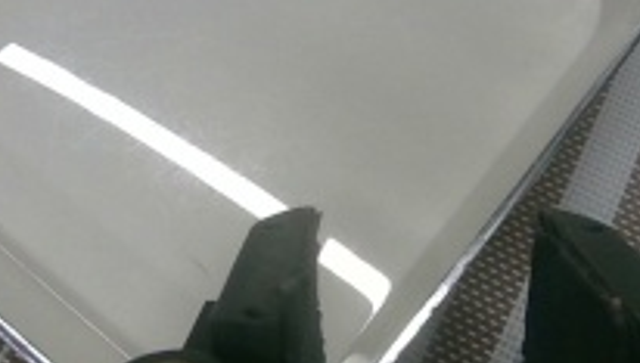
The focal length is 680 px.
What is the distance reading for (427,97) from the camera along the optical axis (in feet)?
0.479

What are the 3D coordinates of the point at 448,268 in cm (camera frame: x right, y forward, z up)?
(2.5, 12.9, -1.7)

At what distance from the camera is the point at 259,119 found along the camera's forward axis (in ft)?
0.473

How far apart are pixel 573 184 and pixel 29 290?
110 mm

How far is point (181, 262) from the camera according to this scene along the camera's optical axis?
0.432 feet

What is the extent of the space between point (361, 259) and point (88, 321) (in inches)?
2.07

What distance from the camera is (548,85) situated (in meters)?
0.147

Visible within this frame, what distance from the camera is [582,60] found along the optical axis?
0.150 meters

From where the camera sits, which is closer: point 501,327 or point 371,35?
point 501,327

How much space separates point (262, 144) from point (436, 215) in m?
0.039

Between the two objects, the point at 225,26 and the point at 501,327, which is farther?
the point at 225,26

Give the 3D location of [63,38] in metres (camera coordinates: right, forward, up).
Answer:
(-0.056, 0.152, 0.031)

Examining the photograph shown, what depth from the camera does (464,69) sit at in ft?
0.488

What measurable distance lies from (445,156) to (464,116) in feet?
0.035

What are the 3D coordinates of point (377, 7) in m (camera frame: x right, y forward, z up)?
(0.013, 0.156, 0.040)

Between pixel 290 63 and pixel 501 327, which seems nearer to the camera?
pixel 501 327

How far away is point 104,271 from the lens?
0.431 ft

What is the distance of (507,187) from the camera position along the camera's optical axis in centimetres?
13.7

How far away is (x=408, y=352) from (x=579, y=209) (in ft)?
0.153

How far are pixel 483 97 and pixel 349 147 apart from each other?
32 mm

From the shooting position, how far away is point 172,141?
0.467 feet
